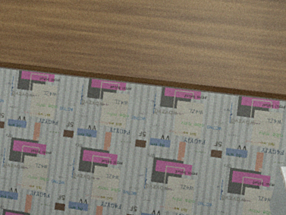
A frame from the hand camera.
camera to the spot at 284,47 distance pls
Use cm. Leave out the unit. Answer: 16.6
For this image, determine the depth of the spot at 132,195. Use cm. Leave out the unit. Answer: 92.8
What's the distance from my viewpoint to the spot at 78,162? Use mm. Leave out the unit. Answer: 943
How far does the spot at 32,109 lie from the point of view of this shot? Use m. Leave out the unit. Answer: 0.956
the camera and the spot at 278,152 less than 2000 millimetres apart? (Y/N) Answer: Y.
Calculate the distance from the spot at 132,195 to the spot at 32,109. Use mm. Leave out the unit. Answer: 270
